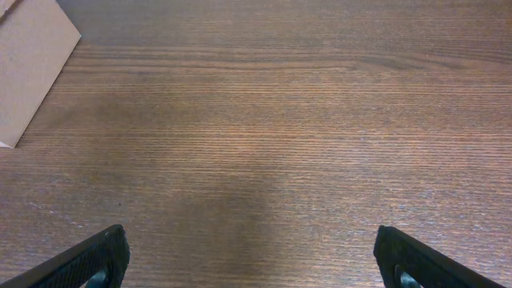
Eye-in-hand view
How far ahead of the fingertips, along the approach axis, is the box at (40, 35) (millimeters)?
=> 165 mm
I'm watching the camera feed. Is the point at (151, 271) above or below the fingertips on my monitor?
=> Below
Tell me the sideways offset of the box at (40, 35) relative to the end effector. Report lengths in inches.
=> Left 7.2 in
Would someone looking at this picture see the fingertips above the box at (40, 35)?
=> No
